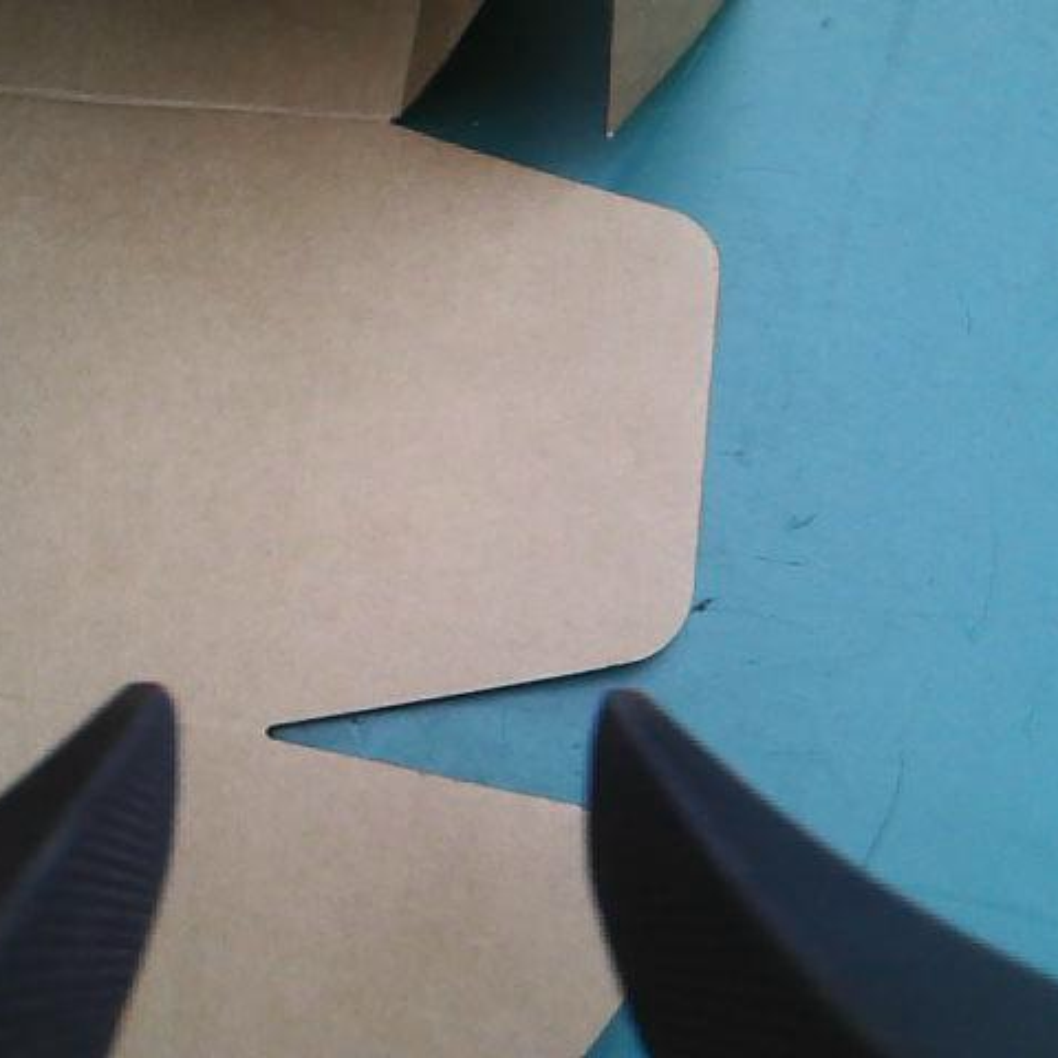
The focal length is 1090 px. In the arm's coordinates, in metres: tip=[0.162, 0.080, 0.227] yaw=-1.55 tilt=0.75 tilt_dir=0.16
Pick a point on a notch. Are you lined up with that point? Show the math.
Notch: at (439, 739)
Where the gripper would land if lowered straight down: (445, 838)
Offset right in the picture: about -0.002 m
Offset up in the picture: about 0.022 m
Picture right, in the arm's axes = (cos(yaw), sin(yaw)) = (cos(-1.55), sin(-1.55)) = (0.021, -1.000)
Picture up, in the arm's axes = (-sin(yaw), cos(yaw)) = (1.000, 0.021)
Move = offset right * picture right + offset up * picture up = -0.002 * (0.021, -1.000) + 0.022 * (1.000, 0.021) = (0.022, 0.002) m
Goal = tip + move = (0.162, 0.080) + (0.022, 0.002) = (0.184, 0.082) m
Distance to move = sqrt(0.022^2 + 0.002^2) = 0.022 m
Lined up (within 0.02 m)? 0.022 >= 0.02, so no
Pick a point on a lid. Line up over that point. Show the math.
Lid: at (106, 397)
Where the gripper would land if lowered straight down: (445, 838)
Offset right in the picture: about -0.093 m
Offset up in the picture: about 0.113 m
Picture right, in the arm's axes = (cos(yaw), sin(yaw)) = (cos(-1.55), sin(-1.55)) = (0.021, -1.000)
Picture up, in the arm's axes = (-sin(yaw), cos(yaw)) = (1.000, 0.021)
Move = offset right * picture right + offset up * picture up = -0.093 * (0.021, -1.000) + 0.113 * (1.000, 0.021) = (0.111, 0.095) m
Goal = tip + move = (0.162, 0.080) + (0.111, 0.095) = (0.273, 0.175) m
Distance to move = sqrt(0.111^2 + 0.095^2) = 0.146 m
Lined up to begin with (within 0.02 m)? 0.146 >= 0.02, so no
